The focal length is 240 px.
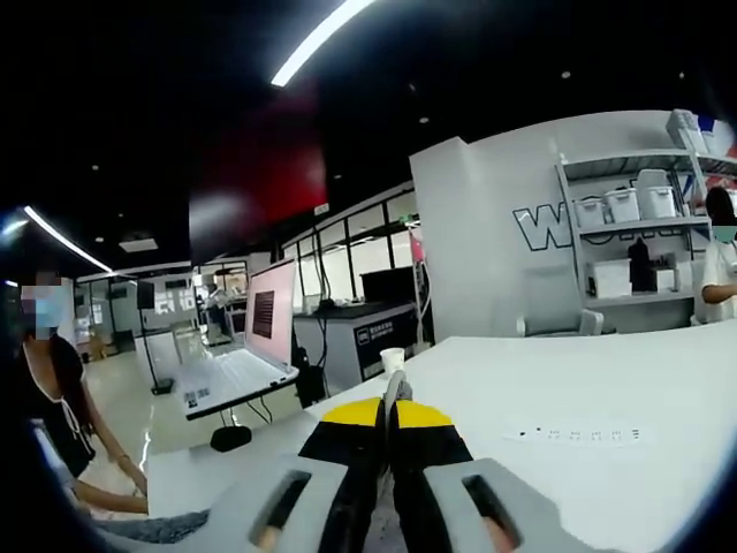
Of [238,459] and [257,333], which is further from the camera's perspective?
[257,333]

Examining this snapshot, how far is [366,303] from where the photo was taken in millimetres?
3134

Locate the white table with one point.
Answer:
(599, 380)

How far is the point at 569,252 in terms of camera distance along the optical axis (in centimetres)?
181.6

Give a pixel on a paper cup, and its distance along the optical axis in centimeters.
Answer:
(392, 360), 70.7 centimeters

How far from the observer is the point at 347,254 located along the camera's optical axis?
4562mm

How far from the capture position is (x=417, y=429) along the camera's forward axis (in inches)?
3.17

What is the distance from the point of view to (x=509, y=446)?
29.7 cm

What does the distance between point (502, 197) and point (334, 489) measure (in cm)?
272.3

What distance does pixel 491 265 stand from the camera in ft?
7.768

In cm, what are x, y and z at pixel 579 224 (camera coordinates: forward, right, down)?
(148.3, 166.7, -53.9)

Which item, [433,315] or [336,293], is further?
[336,293]

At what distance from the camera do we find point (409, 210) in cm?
364.2

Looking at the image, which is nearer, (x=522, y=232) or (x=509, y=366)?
(x=509, y=366)

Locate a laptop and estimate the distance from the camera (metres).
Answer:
(259,334), 0.599 metres

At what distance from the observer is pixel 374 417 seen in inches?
3.58

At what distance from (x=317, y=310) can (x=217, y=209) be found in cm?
250.5

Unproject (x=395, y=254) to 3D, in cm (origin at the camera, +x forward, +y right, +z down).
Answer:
(386.5, 23.3, -54.8)

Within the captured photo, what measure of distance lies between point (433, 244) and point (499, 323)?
1159 millimetres

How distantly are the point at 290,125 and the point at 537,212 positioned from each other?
241.3 cm
